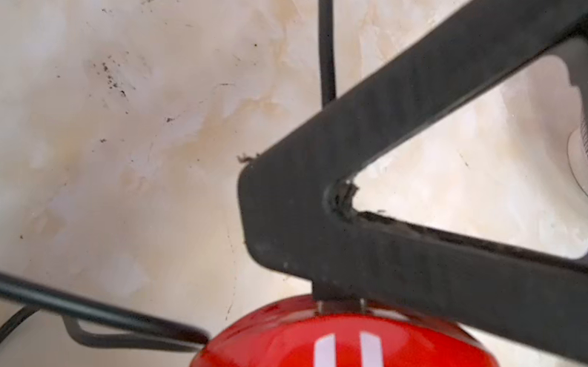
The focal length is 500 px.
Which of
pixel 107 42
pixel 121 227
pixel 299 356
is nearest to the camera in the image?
pixel 299 356

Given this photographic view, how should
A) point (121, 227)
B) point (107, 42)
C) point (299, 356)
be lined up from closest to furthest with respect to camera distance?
point (299, 356) < point (121, 227) < point (107, 42)

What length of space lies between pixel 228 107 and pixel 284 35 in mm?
48

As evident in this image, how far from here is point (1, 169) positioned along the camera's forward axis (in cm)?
16.0

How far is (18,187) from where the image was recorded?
0.527 ft

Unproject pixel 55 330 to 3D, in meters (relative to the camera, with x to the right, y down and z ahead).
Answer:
(-0.070, 0.041, 0.151)

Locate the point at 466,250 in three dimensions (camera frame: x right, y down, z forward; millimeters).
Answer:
(24, 9, 67)

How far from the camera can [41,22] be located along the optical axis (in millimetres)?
182

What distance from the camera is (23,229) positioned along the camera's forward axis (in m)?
0.157

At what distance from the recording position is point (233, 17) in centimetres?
22.0

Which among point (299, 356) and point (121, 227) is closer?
point (299, 356)

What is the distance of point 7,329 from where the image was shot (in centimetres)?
14.6

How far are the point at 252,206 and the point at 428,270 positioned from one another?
1.13 inches

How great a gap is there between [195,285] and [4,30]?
10.1 cm

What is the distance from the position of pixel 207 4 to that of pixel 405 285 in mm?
177

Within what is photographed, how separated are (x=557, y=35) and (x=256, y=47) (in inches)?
6.81

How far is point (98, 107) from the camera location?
18.1cm

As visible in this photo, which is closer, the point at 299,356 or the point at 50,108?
the point at 299,356

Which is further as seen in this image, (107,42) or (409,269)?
(107,42)

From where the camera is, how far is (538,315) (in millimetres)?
62

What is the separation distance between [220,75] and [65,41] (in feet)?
0.183

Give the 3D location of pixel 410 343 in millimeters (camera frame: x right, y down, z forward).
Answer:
(17, 22, 71)

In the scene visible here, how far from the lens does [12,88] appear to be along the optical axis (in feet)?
0.558
